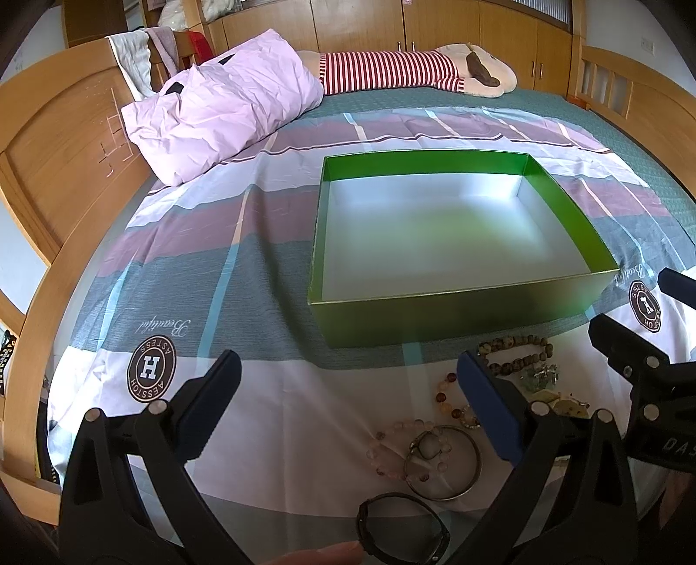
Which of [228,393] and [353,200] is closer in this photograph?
[228,393]

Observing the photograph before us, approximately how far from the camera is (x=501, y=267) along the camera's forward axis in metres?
0.251

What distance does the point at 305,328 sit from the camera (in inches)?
9.30

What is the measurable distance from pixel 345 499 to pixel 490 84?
1108 mm

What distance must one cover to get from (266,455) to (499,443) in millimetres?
174

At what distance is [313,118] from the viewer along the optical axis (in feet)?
1.928

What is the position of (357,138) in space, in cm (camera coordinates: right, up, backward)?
(2.0, 27.7, -48.6)

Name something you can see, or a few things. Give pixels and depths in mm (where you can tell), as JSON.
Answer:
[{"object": "striped plush toy", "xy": [404, 72], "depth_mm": 731}, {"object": "pink pillow", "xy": [221, 114], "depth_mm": 461}, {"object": "black bangle", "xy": [402, 529]}, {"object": "pale bead bracelet", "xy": [390, 447]}, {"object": "metal bangle", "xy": [444, 463]}, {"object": "empty green box", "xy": [455, 315], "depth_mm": 181}]

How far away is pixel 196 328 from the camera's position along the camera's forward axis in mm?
247

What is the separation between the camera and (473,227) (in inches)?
11.49

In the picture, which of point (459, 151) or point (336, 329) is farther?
point (459, 151)

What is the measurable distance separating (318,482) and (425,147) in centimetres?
50.7

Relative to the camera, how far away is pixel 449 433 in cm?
16.3

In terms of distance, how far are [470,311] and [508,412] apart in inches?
4.73

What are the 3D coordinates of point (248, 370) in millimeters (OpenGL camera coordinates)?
(-87, -83, -214)

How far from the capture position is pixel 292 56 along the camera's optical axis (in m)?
0.553

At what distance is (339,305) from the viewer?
167mm

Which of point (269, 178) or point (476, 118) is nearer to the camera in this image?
point (269, 178)
